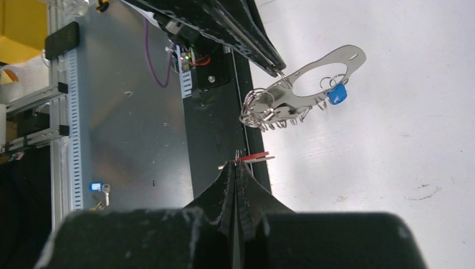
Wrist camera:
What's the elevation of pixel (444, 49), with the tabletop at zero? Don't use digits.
Zero centimetres.
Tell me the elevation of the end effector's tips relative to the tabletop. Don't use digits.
Thirty centimetres.
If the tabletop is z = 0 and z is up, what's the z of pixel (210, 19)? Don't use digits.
Thirty-two centimetres.
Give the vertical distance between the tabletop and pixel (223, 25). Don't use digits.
Thirty-one centimetres.
